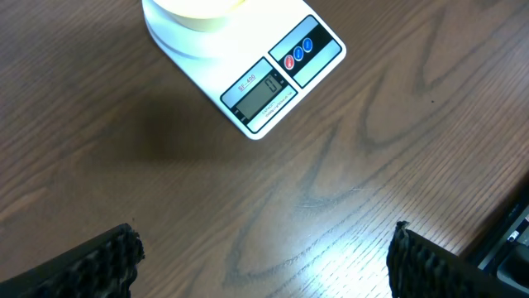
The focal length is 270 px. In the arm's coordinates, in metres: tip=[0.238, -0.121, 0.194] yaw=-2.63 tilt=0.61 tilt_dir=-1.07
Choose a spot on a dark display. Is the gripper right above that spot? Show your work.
Dark display: at (269, 87)
Going straight down, the gripper lands at: (263, 207)
Gap right in the picture ~ 0.004 m
Gap up in the picture ~ 0.128 m
Picture right, in the arm's axes = (cos(yaw), sin(yaw)) = (cos(-2.63), sin(-2.63)) = (-0.872, -0.490)
Picture up, in the arm's axes = (-sin(yaw), cos(yaw)) = (0.490, -0.872)
Move = gap right * picture right + gap up * picture up = 0.004 * (-0.872, -0.490) + 0.128 * (0.490, -0.872) = (0.059, -0.114) m
New position = tip + move = (0.238, -0.121) + (0.059, -0.114) = (0.297, -0.235) m
Distance to move = sqrt(0.059**2 + (-0.114)**2) = 0.128 m
Lined up (within 0.02 m)? 0.128 >= 0.02, so no
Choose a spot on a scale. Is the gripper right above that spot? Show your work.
Scale: at (258, 62)
Going straight down, the gripper lands at: (263, 207)
Gap right in the picture ~ -0.007 m
Gap up in the picture ~ 0.154 m
Picture right, in the arm's axes = (cos(yaw), sin(yaw)) = (cos(-2.63), sin(-2.63)) = (-0.872, -0.490)
Picture up, in the arm's axes = (-sin(yaw), cos(yaw)) = (0.490, -0.872)
Move = gap right * picture right + gap up * picture up = -0.007 * (-0.872, -0.490) + 0.154 * (0.490, -0.872) = (0.082, -0.131) m
New position = tip + move = (0.238, -0.121) + (0.082, -0.131) = (0.320, -0.252) m
Distance to move = sqrt(0.082**2 + (-0.131)**2) = 0.155 m
Lined up (within 0.02 m)? 0.155 >= 0.02, so no
